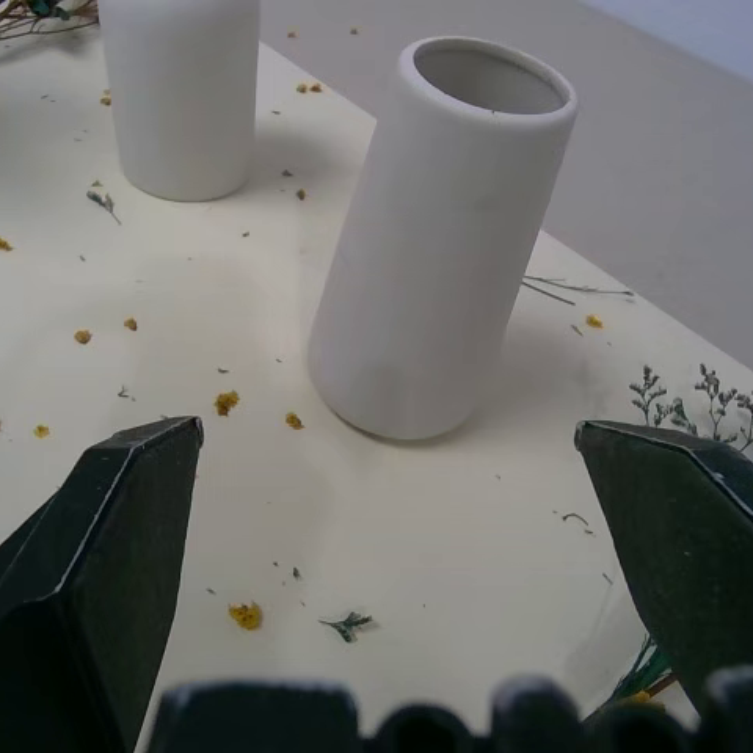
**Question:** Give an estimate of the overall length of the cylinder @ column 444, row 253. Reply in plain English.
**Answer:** 14.7cm end to end.

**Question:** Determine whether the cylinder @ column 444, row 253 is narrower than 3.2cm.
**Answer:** No.

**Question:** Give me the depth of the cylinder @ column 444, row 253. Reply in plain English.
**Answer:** About 19.5cm from the camera.

